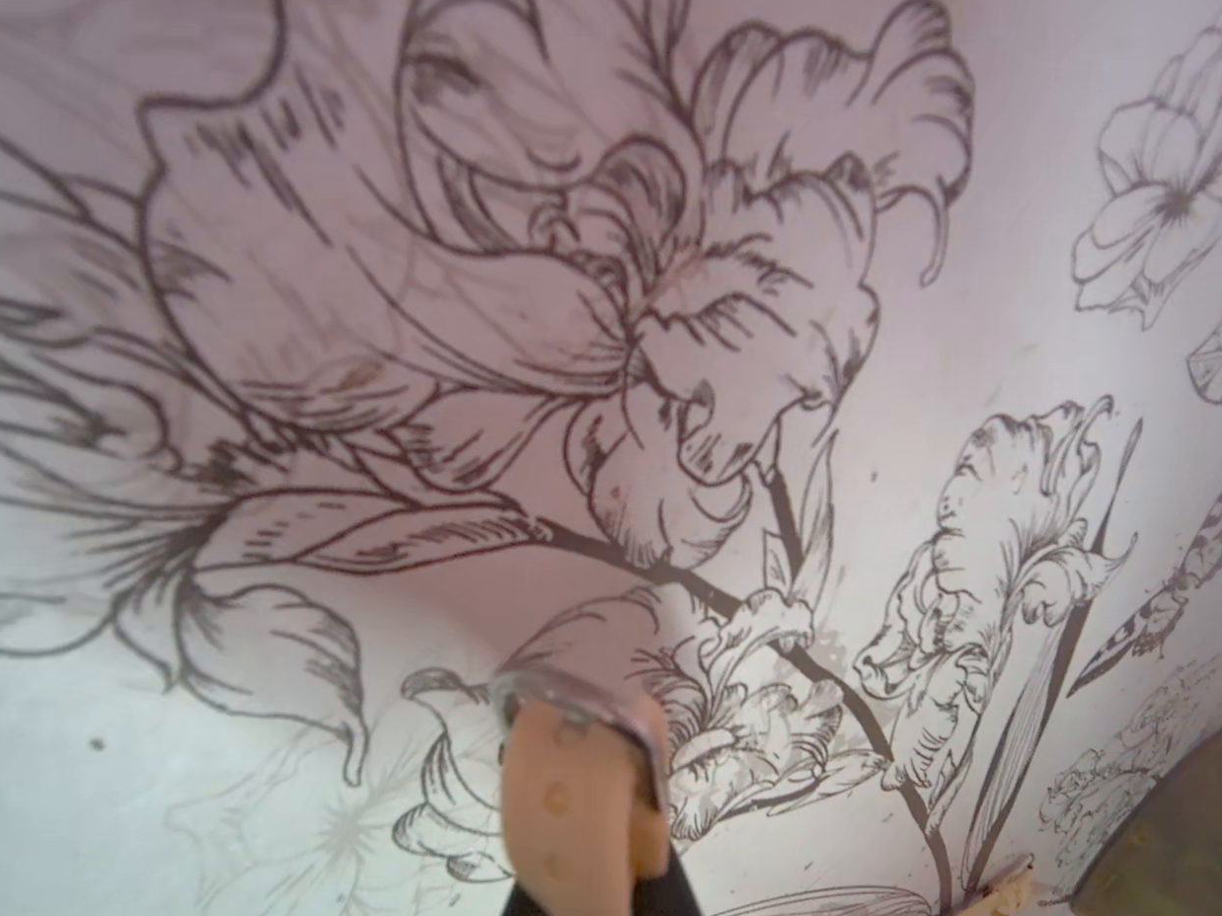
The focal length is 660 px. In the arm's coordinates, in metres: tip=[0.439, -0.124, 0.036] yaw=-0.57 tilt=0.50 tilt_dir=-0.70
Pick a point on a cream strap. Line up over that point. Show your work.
Cream strap: at (591, 820)
Spot straight below the gripper: (541, 729)
Error right in the picture ≈ -0.007 m (measured parallel to the ground, though from here the point appears right of the landing spot)
Error up in the picture ≈ 0.024 m (measured parallel to the ground, though from here the point appears below the landing spot)
Picture right, in the arm's axes = (cos(yaw), sin(yaw)) = (cos(-0.57), sin(-0.57)) = (0.842, -0.540)
Picture up, in the arm's axes = (-sin(yaw), cos(yaw)) = (0.540, 0.842)
Move = error right · picture right + error up · picture up = -0.007 · (0.842, -0.540) + 0.024 · (0.540, 0.842) = (0.007, 0.024) m
Target = tip + move = (0.439, -0.124) + (0.007, 0.024) = (0.446, -0.100) m
Length of the move = √(0.007² + 0.024²) = 0.025 m
Lined up before moving (within 0.02 m)? 0.025 ≥ 0.02, so no
